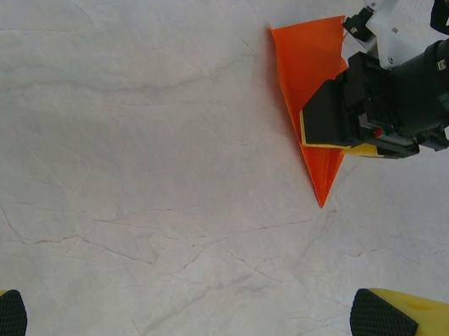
find the forward offset of the plane seen at x=308, y=69 from the fingertips along the gripper's axis
(Unit: millimetres) Just the number. 300
Do I correct left or right to get aligned with the plane seen at x=308, y=69? right
wrist cam: the plane seen at x=308, y=69 above or below the jaws' center line, how far
(Unit: millimetres) Just the number. Use signs: + is down. -24
